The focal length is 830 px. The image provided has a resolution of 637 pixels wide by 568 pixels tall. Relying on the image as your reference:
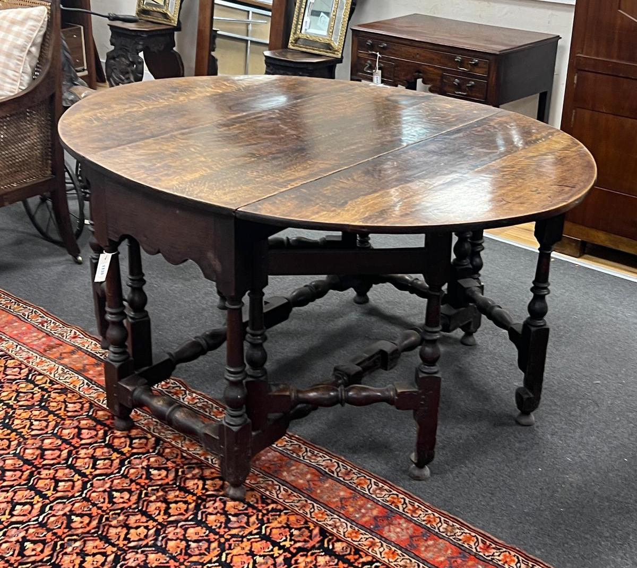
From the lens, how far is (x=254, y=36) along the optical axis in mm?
4988

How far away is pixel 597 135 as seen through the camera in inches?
132

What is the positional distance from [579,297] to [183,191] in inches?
75.4

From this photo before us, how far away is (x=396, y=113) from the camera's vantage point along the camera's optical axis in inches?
97.3

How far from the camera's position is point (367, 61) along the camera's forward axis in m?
3.90

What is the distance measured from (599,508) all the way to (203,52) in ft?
13.0

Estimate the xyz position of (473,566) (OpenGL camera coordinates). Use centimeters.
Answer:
(34, -63, -185)

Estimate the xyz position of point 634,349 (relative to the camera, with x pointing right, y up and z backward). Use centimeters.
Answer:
(106, -22, -279)

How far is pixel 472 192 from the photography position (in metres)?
1.83

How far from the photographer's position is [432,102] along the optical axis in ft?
8.58

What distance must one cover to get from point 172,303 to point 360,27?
65.7 inches

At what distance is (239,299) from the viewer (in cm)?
189

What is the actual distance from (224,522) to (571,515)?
2.76 feet

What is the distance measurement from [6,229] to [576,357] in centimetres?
247

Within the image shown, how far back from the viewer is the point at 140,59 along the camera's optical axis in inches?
201

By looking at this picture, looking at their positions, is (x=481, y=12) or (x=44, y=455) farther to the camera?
(x=481, y=12)

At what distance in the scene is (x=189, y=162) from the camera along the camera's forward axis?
1969 mm

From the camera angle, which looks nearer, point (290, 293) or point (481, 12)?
point (290, 293)

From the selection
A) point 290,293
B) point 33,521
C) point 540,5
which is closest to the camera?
point 33,521

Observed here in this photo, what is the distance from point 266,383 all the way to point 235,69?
3549 millimetres

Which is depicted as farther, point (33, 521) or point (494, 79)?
point (494, 79)

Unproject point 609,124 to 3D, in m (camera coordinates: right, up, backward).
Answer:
(1.16, 0.64, -3.32)

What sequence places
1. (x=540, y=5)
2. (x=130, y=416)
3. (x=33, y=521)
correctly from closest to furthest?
(x=33, y=521)
(x=130, y=416)
(x=540, y=5)
